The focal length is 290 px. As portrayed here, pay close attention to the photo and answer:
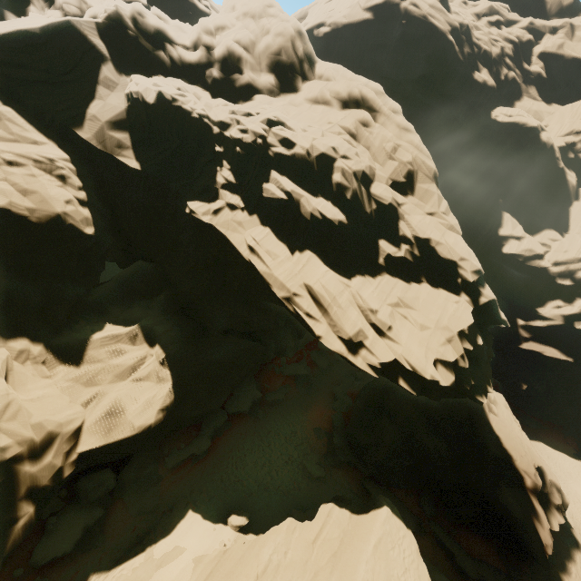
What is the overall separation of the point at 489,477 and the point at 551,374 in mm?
39212

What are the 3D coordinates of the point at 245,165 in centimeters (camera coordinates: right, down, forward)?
(-301, -837, 1948)

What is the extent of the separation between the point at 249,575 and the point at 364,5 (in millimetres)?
76543

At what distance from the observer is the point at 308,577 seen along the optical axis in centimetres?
1184

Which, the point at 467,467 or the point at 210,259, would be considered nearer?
the point at 210,259

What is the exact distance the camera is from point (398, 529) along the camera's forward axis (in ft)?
44.0

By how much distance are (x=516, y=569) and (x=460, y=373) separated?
61.0ft

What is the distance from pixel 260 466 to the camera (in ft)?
71.3

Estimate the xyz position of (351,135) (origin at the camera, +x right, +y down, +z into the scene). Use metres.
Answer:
(4.41, -11.13, 20.89)

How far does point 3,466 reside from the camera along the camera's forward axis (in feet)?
35.4

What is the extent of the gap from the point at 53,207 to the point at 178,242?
7599 mm

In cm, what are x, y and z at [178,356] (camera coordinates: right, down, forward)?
(-721, 423, 1867)

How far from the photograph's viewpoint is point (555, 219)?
168ft

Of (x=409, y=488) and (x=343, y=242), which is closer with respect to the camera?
(x=343, y=242)

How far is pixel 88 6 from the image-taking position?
87.2 feet

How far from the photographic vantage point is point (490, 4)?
206 ft

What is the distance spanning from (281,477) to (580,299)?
53601mm

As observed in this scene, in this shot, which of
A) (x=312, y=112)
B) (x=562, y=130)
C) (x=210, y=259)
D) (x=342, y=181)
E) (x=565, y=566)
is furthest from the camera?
(x=562, y=130)

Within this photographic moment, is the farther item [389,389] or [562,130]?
[562,130]

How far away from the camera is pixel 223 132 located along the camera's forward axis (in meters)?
19.9

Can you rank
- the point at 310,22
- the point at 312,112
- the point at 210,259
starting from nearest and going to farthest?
1. the point at 210,259
2. the point at 312,112
3. the point at 310,22

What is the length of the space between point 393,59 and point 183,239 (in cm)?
5830

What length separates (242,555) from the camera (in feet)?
43.9
